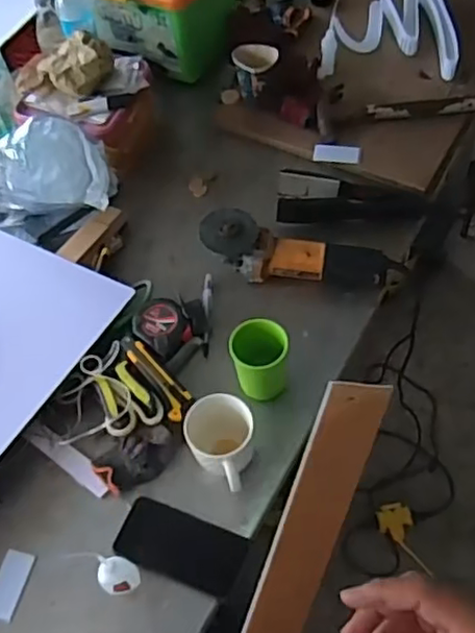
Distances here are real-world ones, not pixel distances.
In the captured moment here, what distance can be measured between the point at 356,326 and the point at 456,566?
79.3 cm

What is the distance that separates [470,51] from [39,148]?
31.57 inches

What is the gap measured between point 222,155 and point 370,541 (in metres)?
0.93

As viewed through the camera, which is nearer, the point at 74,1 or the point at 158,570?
the point at 158,570

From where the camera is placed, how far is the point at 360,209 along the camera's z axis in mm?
1065

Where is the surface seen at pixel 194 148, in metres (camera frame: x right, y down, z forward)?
(-0.080, -0.316, 1.260)

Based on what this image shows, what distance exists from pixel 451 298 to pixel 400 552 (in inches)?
28.03

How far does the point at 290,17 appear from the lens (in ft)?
4.43

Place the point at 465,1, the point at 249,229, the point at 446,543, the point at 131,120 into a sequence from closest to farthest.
the point at 249,229 < the point at 131,120 < the point at 465,1 < the point at 446,543

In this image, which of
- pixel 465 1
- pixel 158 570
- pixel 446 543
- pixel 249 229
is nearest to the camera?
pixel 158 570

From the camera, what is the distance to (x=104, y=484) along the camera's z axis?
0.86 m

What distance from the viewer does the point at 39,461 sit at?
887mm

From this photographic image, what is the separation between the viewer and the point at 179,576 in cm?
80.0

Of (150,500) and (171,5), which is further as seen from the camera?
(171,5)

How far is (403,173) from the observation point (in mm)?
1104

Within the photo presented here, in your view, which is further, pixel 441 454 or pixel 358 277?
pixel 441 454

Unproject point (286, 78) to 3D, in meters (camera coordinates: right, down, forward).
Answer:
(0.091, -0.425, 1.196)

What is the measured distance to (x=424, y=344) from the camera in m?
1.77

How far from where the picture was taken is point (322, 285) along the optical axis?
995 mm

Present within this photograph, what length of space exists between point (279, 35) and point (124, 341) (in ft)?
2.31

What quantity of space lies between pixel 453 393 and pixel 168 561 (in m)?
1.11

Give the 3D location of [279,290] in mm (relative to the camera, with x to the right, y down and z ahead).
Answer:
(66, -39, 1007)

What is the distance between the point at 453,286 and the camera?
1.82 m
